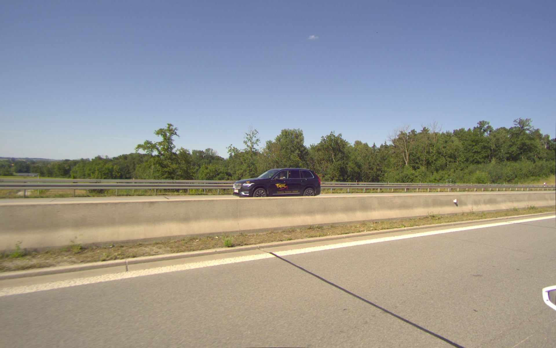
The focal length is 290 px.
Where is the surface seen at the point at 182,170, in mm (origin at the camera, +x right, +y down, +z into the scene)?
(-23177, -1315, 67496)

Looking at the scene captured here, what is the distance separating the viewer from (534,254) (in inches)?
229

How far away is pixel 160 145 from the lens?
6571 centimetres

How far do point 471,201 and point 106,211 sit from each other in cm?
1407

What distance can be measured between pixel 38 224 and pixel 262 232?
4.39 metres

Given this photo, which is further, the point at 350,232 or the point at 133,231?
the point at 350,232

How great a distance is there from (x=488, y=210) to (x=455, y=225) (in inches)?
214

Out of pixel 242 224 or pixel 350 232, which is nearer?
pixel 242 224

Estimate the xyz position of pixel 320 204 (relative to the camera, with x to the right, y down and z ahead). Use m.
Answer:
(1.19, 0.79, 8.41)

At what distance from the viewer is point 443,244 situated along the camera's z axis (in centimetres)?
654

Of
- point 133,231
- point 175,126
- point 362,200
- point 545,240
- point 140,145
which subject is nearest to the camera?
point 133,231

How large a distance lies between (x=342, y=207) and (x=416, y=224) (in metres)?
2.43

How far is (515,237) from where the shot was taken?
7385 mm

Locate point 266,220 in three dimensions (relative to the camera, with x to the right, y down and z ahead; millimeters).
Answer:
(-340, 1111, 7365)

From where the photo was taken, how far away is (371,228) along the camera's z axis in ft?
26.7

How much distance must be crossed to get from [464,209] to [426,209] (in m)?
2.72

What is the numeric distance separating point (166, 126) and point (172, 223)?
6220 cm

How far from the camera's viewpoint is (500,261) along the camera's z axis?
5.19 meters

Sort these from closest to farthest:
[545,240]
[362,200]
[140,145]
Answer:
1. [545,240]
2. [362,200]
3. [140,145]

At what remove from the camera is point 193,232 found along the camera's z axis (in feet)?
20.9

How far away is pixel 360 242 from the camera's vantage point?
654 cm

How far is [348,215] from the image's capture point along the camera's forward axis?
8876 millimetres

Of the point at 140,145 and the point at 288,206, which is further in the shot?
the point at 140,145
